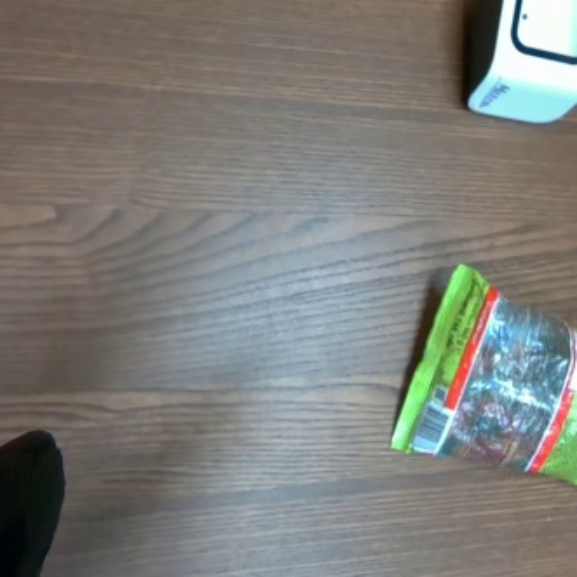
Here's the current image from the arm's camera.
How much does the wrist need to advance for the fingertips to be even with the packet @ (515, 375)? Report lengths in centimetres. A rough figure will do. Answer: About 26 centimetres.
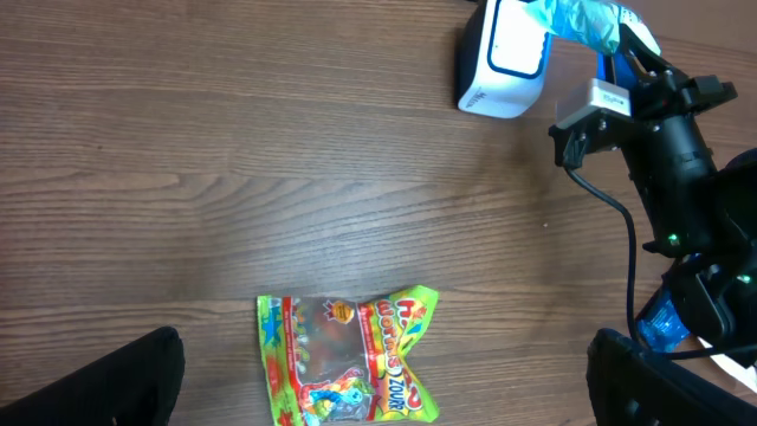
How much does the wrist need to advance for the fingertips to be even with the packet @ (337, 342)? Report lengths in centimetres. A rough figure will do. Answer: About 20 centimetres.
